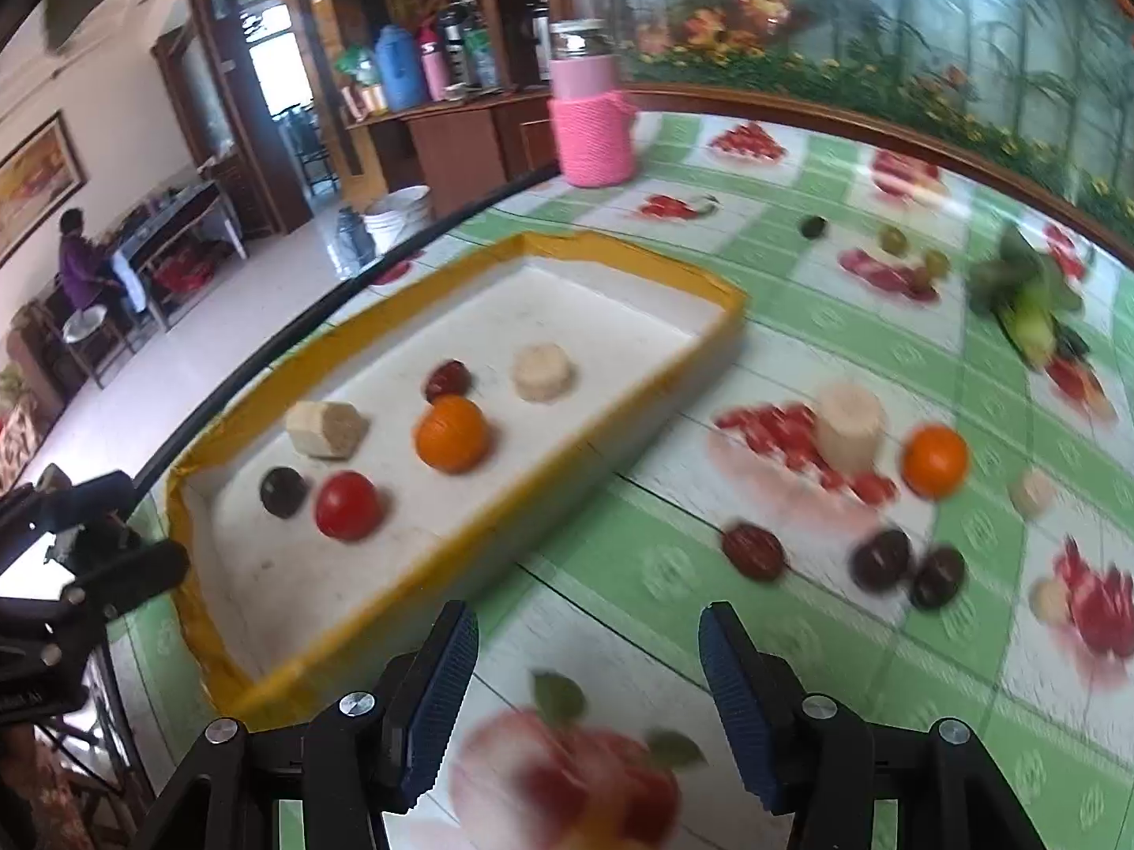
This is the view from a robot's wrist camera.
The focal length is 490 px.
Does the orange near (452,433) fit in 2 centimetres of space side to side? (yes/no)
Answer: No.
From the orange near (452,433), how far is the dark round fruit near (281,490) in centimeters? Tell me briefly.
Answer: Close to 10 centimetres.
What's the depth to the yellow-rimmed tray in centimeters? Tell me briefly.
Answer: The depth is 19 centimetres.
